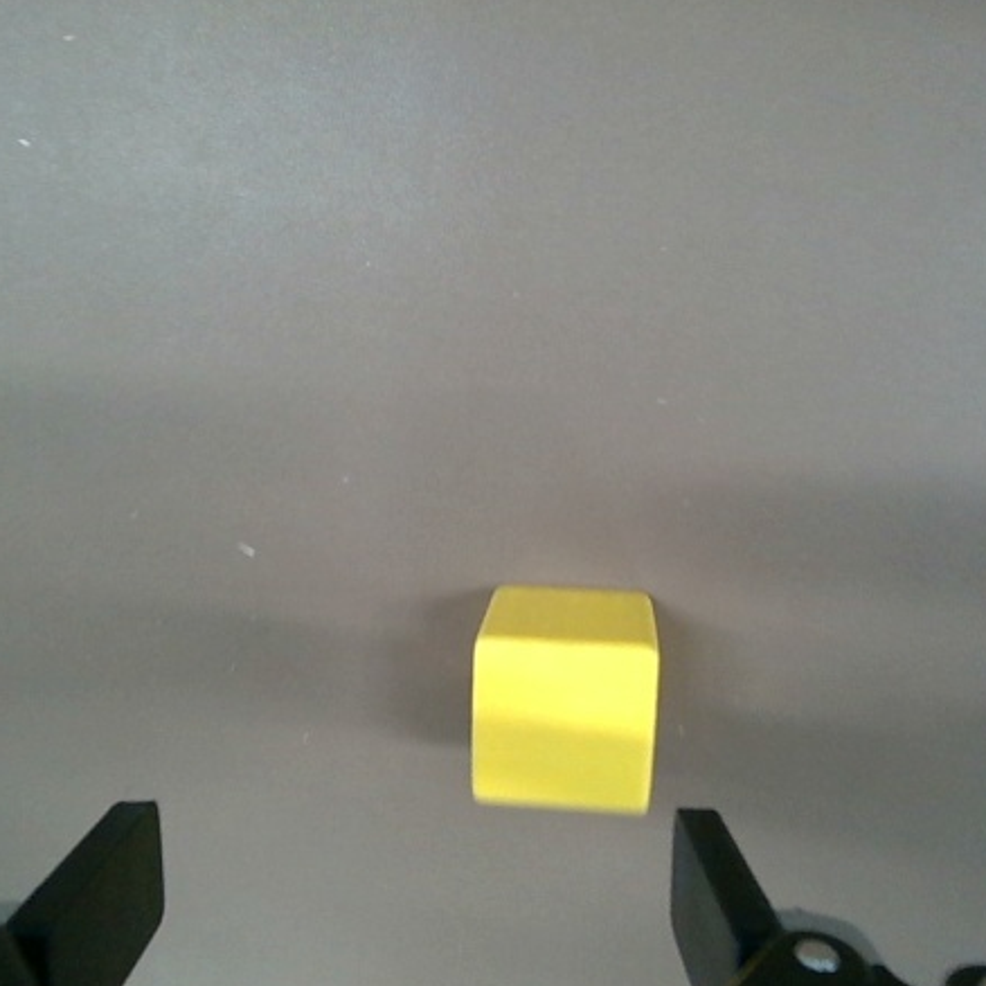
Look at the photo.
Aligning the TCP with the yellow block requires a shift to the right.
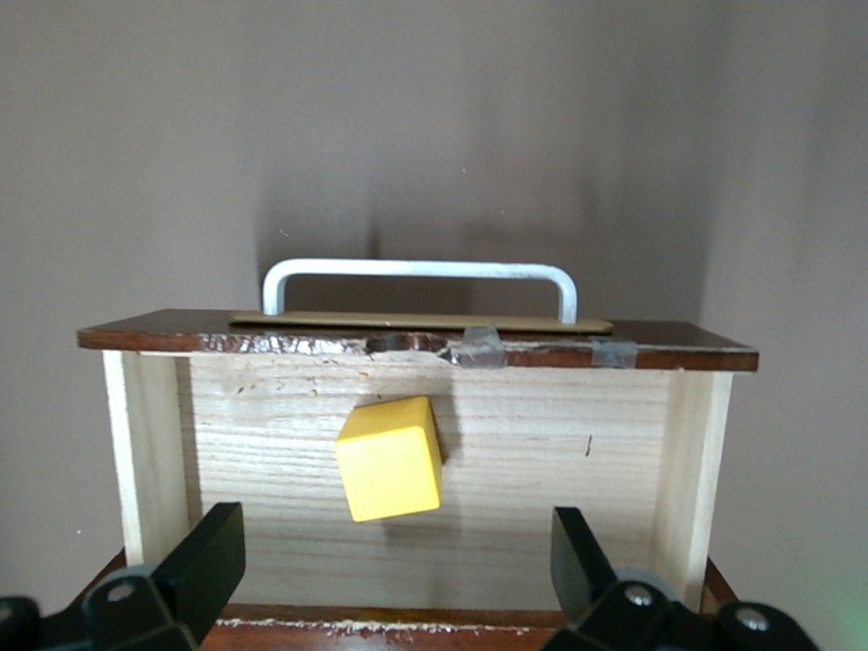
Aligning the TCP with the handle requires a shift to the left.
